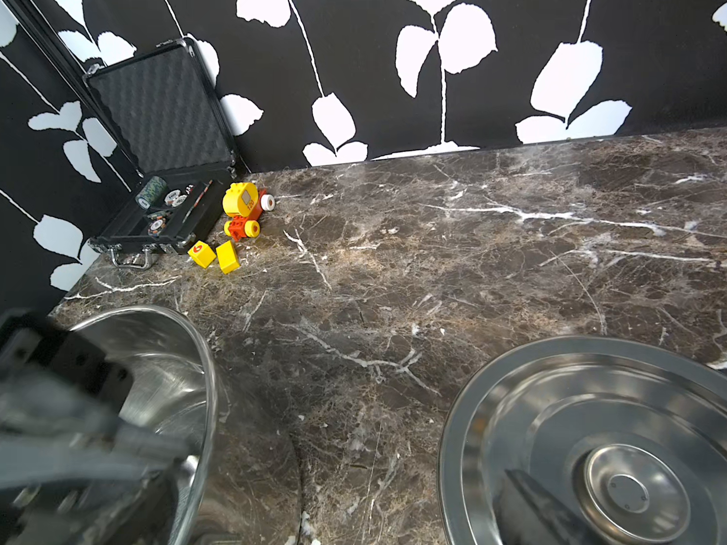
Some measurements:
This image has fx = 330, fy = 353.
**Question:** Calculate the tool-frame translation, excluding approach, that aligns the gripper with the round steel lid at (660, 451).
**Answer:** 0.241 m right / 0.115 m down

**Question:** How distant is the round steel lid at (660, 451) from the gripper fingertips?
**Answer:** 0.288 m

